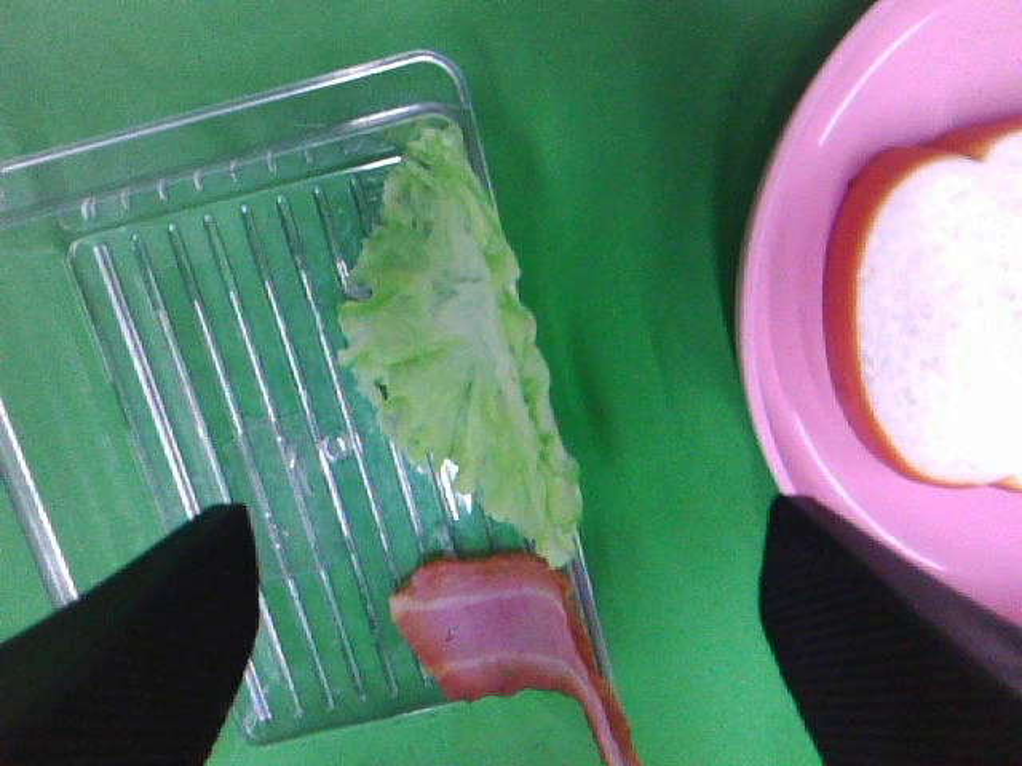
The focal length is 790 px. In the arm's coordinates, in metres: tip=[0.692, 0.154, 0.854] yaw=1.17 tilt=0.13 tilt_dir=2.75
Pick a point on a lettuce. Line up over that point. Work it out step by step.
Lettuce: pixel (441, 351)
Where the gripper would land: (501, 381)
Offset right in the image ≈ -0.018 m
Offset up in the image ≈ 0.003 m
Image right, in the arm's axes = (cos(yaw), sin(yaw)) = (cos(1.17), sin(1.17)) = (0.390, 0.921)
Image up, in the arm's axes = (-sin(yaw), cos(yaw)) = (-0.921, 0.390)
Move = offset right · image right + offset up · image up = -0.018 · (0.390, 0.921) + 0.003 · (-0.921, 0.390) = (-0.010, -0.015) m
Target = tip + move = (0.692, 0.154) + (-0.010, -0.015) = (0.682, 0.139) m
Distance to move = √((-0.010)² + (-0.015)²) = 0.018 m
Lined up before the move (within 0.02 m)? 0.018 < 0.02, so yes
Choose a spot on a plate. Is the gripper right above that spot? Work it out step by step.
Plate: pixel (923, 67)
Where the gripper would land: (501, 381)
Offset right in the image ≈ 0.112 m
Offset up in the image ≈ 0.085 m
Image right, in the arm's axes = (cos(yaw), sin(yaw)) = (cos(1.17), sin(1.17)) = (0.390, 0.921)
Image up, in the arm's axes = (-sin(yaw), cos(yaw)) = (-0.921, 0.390)
Move = offset right · image right + offset up · image up = 0.112 · (0.390, 0.921) + 0.085 · (-0.921, 0.390) = (-0.035, 0.136) m
Target = tip + move = (0.692, 0.154) + (-0.035, 0.136) = (0.657, 0.290) m
Distance to move = √((-0.035)² + 0.136²) = 0.140 m
Lined up (within 0.02 m)? 0.140 ≥ 0.02, so no
